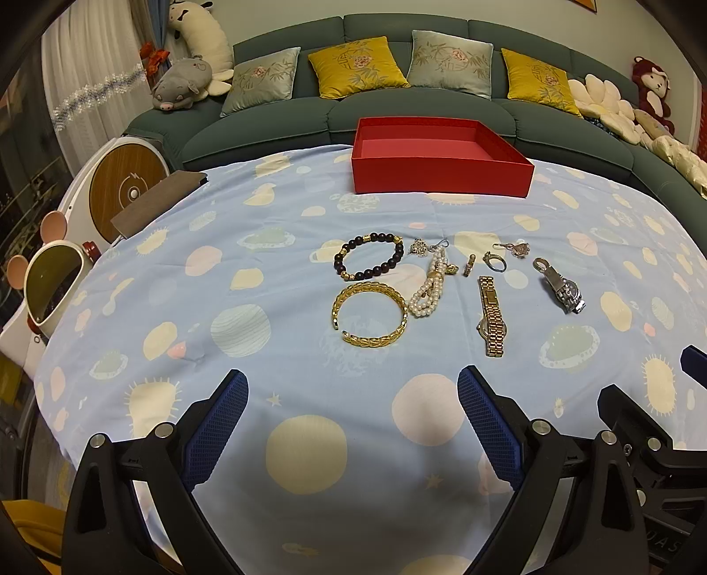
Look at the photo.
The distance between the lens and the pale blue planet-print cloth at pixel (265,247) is 27.9 centimetres.
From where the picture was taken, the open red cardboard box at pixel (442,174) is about 29.7 centimetres away.
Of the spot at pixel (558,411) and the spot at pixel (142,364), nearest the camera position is the spot at pixel (558,411).
